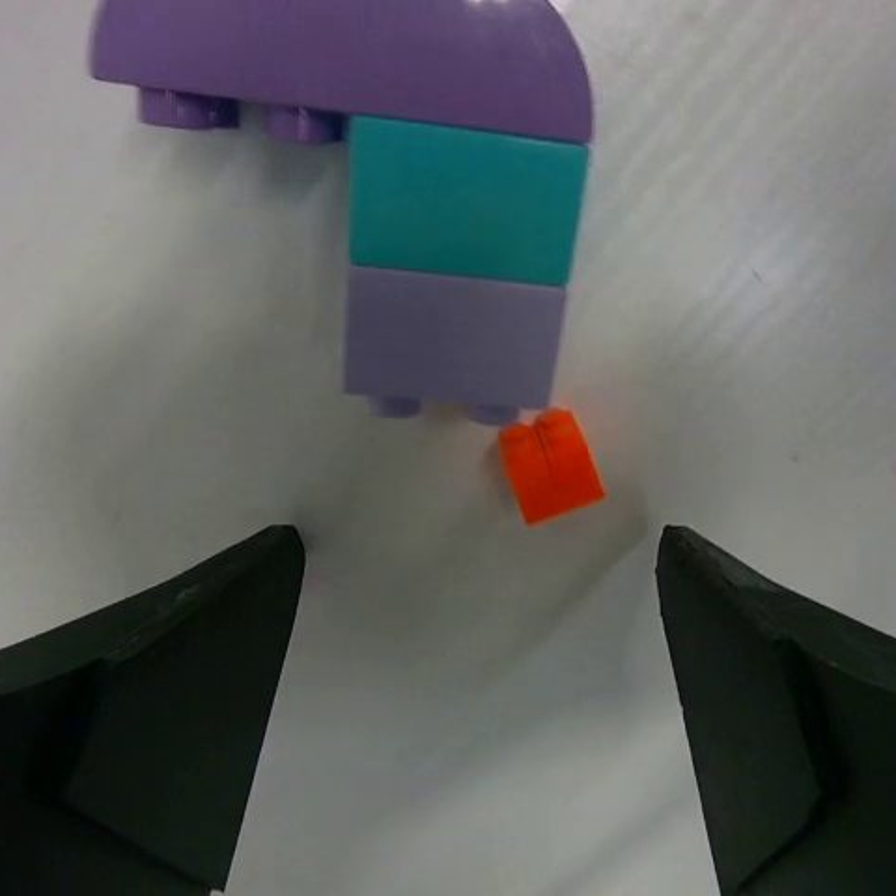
Question: Determine whether the small orange lego located at (555, 476) is positioned to the right of the gripper in the frame.
Answer: Yes

Question: Could you estimate how far the teal rounded brick located at (450, 200) is from the fingertips of the gripper? (in inches) Tell me briefly.
Answer: 2.9in from the fingertips.

